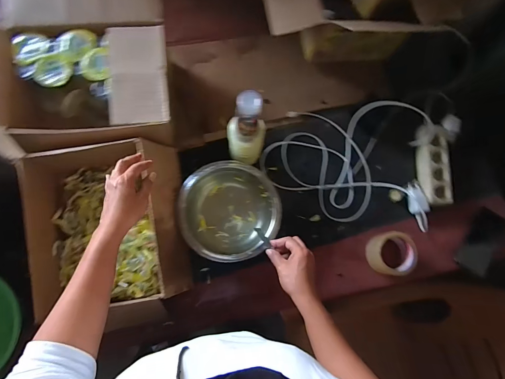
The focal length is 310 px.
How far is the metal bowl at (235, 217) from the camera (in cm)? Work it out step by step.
Endpoints: (177, 211), (281, 211)
Physical size ≈ 24.2 cm
Apparent size = 281 - 177 = 104 px
Distance = focal length * physical size / apparent size = 310 * 24.2 / 104 = 72.1 cm
